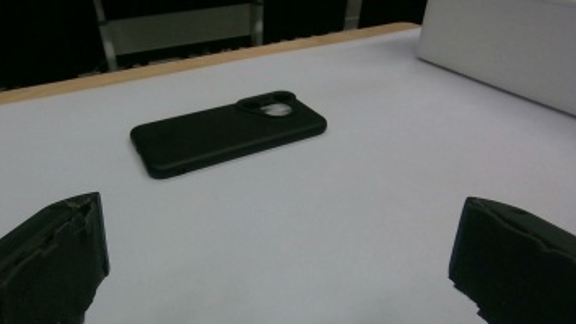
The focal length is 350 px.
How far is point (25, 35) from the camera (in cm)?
148.0
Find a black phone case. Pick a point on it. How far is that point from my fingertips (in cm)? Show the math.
Where the fingertips would meet: at (275, 219), depth ≈ 11.4 cm
Black phone case: at (226, 135), depth ≈ 29.8 cm
Forward = object depth − fingertip depth = 29.8 − 11.4 = 18.4 cm
Right of the fingertips ≈ -2.5 cm
Down from the fingertips ≈ -5.8 cm
Total distance = √(forward² + right² + down²) = √(18.4² + (-2.5)² + (-5.8)²) = 19.5 cm
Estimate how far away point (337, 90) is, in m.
0.39
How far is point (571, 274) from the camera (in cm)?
6.2
